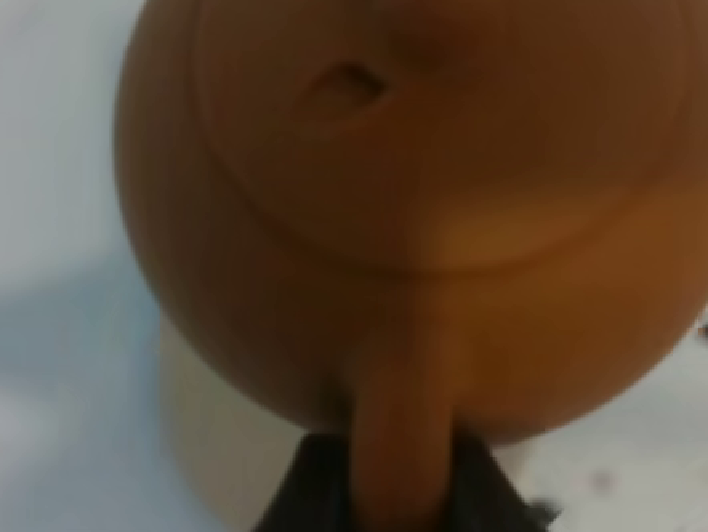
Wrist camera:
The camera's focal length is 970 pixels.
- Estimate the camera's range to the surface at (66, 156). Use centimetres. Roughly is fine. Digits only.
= 31
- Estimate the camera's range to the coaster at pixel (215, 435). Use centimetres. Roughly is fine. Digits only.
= 29
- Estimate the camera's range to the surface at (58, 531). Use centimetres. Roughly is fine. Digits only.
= 29
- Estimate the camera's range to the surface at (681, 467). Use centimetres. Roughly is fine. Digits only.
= 26
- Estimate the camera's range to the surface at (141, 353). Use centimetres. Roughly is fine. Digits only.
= 30
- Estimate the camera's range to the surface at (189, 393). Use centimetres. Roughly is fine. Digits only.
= 29
